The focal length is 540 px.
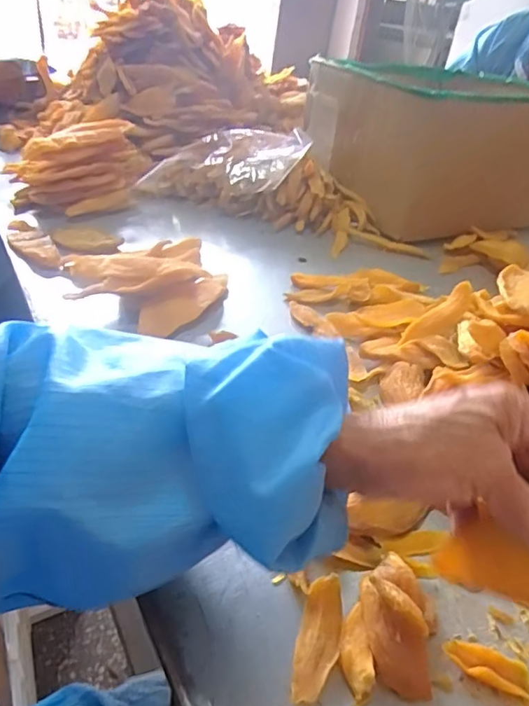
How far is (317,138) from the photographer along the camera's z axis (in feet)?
3.174

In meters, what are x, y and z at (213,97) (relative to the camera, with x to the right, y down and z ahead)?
(-0.098, -0.481, 1.035)

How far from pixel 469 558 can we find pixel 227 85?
1.043 metres

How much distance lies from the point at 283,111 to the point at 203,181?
1.390ft

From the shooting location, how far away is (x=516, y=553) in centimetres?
27.3

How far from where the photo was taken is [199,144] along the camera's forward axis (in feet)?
2.954

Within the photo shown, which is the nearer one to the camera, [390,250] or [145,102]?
[390,250]

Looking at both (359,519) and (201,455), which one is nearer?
(201,455)

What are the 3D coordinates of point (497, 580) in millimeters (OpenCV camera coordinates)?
(120, 117, 277)

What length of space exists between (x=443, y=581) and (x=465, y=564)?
0.255ft

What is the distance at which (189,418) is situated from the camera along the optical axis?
9.71 inches

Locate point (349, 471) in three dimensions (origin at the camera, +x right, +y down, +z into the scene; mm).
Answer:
(40, 56, 254)

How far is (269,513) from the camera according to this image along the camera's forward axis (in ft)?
0.753

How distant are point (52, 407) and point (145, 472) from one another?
0.053 meters

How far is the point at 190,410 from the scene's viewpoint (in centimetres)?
24.6

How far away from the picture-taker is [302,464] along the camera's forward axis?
0.226m

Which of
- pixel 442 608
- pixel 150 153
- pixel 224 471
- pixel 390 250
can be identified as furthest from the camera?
pixel 150 153

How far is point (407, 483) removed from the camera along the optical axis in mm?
244

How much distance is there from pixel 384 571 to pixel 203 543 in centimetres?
12.6

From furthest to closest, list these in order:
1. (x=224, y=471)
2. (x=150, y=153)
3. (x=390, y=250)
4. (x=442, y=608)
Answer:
1. (x=150, y=153)
2. (x=390, y=250)
3. (x=442, y=608)
4. (x=224, y=471)

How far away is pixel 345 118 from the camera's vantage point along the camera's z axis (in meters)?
0.891

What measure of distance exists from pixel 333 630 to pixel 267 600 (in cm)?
4.2

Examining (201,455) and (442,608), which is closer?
(201,455)
